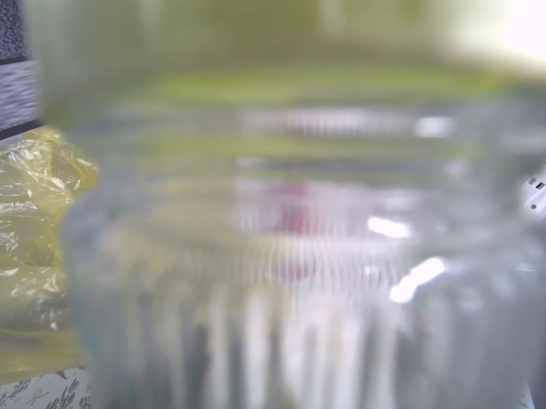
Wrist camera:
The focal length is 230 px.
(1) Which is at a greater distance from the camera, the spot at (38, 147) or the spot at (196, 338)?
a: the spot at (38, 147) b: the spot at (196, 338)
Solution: a
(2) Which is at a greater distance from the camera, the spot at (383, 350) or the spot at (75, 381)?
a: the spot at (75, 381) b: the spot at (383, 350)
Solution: a
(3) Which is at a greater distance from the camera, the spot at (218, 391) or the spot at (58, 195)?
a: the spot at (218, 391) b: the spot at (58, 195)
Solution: b
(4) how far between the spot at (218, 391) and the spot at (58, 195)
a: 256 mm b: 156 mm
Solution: a
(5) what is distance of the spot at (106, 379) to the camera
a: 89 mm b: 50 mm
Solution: a
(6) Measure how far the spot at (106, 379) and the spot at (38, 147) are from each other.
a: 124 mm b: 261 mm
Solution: b
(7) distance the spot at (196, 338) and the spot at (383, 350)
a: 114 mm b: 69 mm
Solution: b
